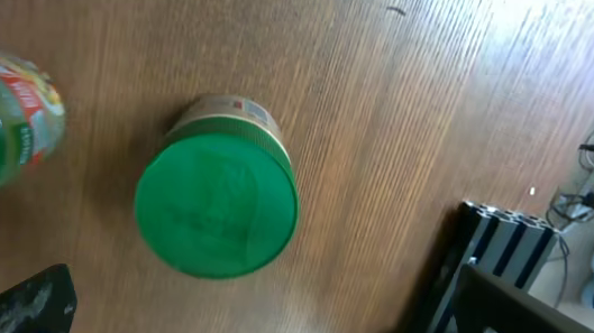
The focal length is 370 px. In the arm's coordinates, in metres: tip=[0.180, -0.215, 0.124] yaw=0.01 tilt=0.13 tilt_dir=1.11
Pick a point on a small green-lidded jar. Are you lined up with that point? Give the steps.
Small green-lidded jar: pixel (216, 201)
Where the gripper would land: (260, 196)
Gap right in the image ≈ -0.018 m
Gap up in the image ≈ -0.002 m
Image right, in the arm's axes = (cos(yaw), sin(yaw)) = (cos(0.01), sin(0.01)) = (1.000, 0.010)
Image up, in the arm's axes = (-sin(yaw), cos(yaw)) = (-0.010, 1.000)
Move = gap right × image right + gap up × image up = -0.018 × (1.000, 0.010) + (-0.002) × (-0.010, 1.000) = (-0.018, -0.002) m
Goal = tip + move = (0.180, -0.215) + (-0.018, -0.002) = (0.162, -0.217) m
Length of the move = √((-0.018)² + (-0.002)²) = 0.018 m
Lined up (within 0.02 m)? 0.018 < 0.02, so yes
